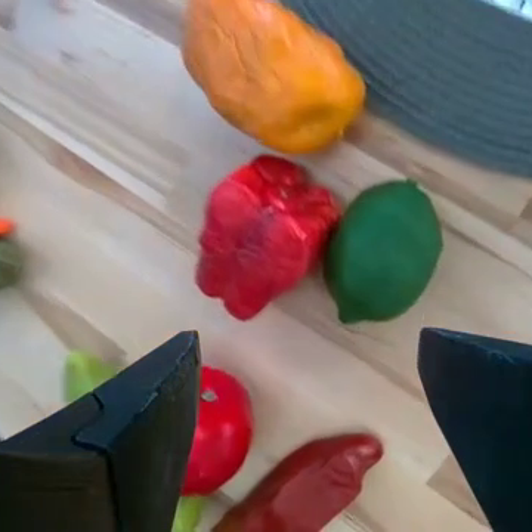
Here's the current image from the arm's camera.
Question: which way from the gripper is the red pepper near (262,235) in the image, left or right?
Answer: left

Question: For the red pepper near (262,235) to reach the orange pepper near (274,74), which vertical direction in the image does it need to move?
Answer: up

